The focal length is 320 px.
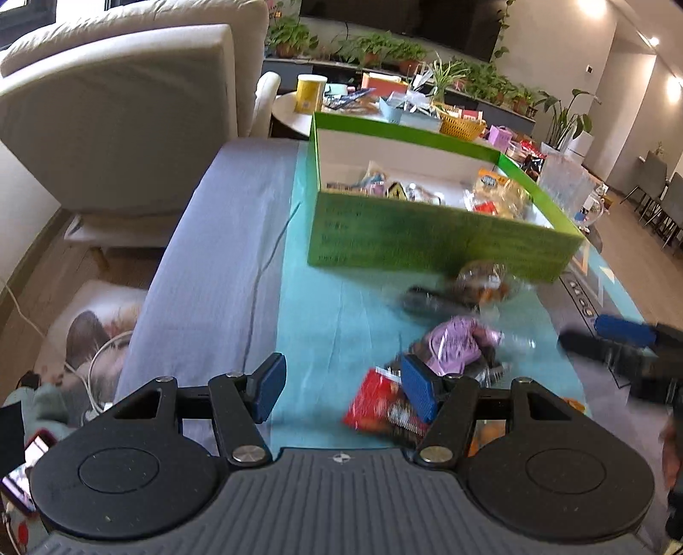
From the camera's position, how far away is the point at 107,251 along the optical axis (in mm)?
836

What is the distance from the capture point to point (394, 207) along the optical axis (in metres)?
0.223

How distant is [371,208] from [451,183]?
0.870ft

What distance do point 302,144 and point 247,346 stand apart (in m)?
0.344

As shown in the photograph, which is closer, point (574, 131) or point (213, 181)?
point (213, 181)

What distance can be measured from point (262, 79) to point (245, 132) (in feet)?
1.005

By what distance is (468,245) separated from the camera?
0.839 ft

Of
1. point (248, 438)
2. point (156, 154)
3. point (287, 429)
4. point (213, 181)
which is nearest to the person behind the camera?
point (248, 438)

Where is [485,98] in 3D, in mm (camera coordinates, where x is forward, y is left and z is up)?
(2145, -1208, 1567)

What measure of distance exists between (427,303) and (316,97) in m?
0.826

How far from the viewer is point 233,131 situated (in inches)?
21.39

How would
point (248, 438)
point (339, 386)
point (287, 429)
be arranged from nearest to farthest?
point (248, 438) → point (287, 429) → point (339, 386)

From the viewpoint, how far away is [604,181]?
2.972 m

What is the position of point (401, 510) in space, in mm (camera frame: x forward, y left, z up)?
(44, -10, -38)

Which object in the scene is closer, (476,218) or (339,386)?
(339,386)

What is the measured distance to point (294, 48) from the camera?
1.822 metres

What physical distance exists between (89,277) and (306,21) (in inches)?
87.59

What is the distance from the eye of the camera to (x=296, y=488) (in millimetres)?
50

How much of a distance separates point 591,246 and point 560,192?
0.132 m

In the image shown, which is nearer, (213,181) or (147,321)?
(147,321)

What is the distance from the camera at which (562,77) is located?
6.694ft

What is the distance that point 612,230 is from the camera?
2036mm

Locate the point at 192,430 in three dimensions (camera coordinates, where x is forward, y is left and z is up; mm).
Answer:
(147, 80, -78)
